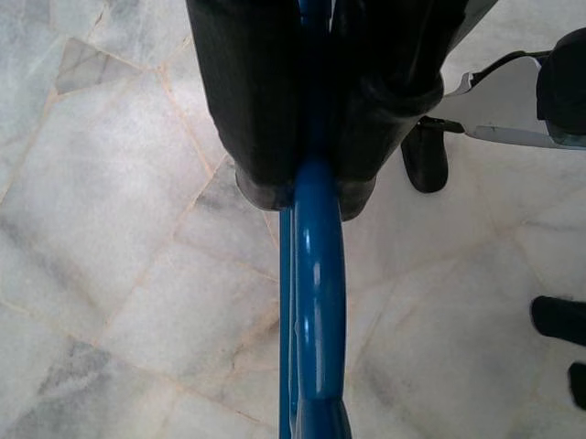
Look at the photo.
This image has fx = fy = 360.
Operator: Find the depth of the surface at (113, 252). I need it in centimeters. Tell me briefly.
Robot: Roughly 62.7 centimetres.
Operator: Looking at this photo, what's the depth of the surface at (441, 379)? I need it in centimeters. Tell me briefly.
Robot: 63.5 centimetres from the camera.
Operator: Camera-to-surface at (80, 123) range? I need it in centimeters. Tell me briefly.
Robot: Approximately 63.4 centimetres.
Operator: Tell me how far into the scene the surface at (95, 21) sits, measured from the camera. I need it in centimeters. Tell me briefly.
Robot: Approximately 64.4 centimetres.
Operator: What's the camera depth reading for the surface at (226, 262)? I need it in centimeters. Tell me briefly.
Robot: Approximately 62.9 centimetres.
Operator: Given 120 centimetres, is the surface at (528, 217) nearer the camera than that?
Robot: yep
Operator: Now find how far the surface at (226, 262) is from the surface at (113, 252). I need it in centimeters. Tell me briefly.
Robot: Close to 19.5 centimetres.
